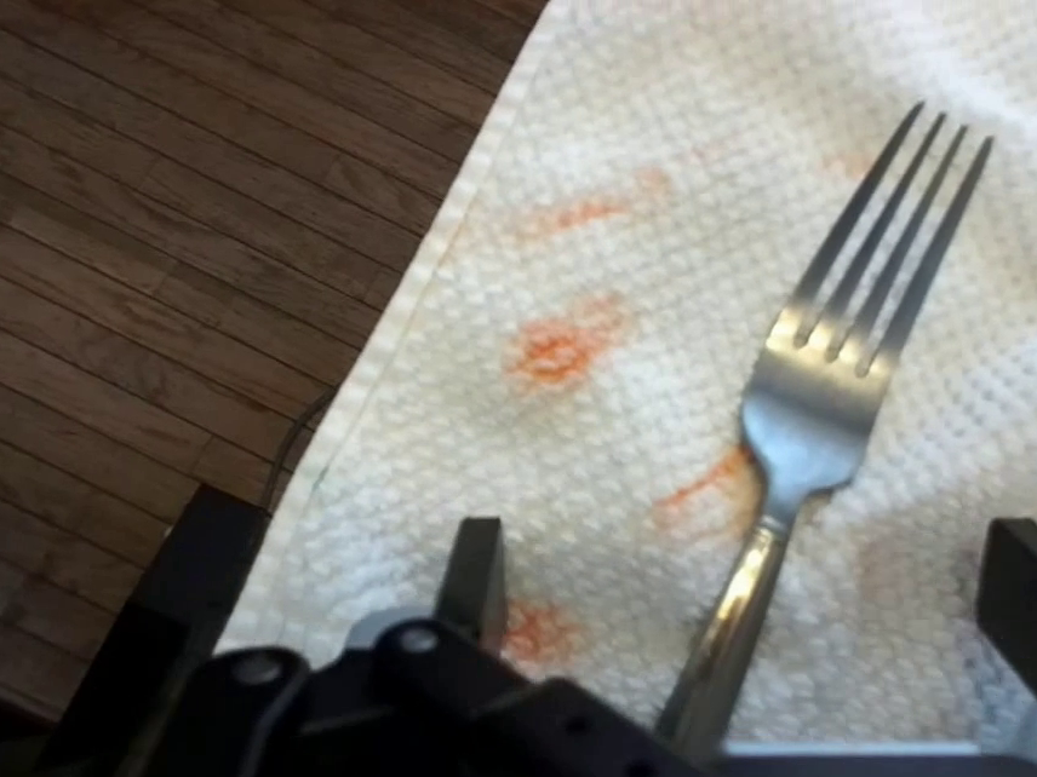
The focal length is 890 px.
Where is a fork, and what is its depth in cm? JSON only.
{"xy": [824, 367], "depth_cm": 17.9}
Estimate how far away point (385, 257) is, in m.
1.176
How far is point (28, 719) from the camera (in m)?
0.960
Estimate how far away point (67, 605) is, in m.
1.032
